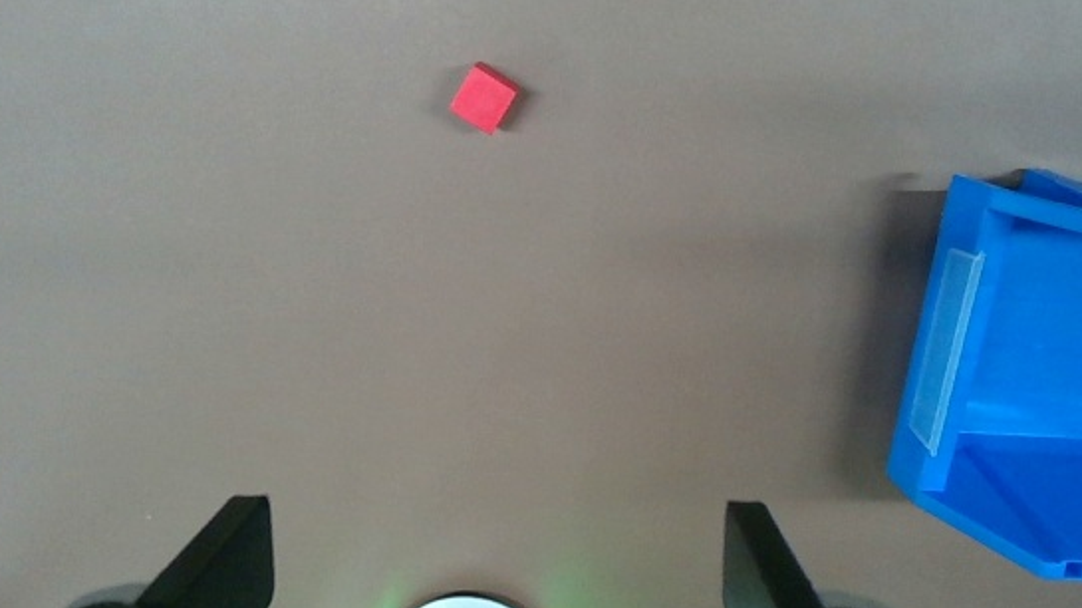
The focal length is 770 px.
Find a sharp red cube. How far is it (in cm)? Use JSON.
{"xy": [487, 92], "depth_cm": 52.1}
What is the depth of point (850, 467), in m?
0.616
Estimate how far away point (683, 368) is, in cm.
59.7
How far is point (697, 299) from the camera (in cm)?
57.9
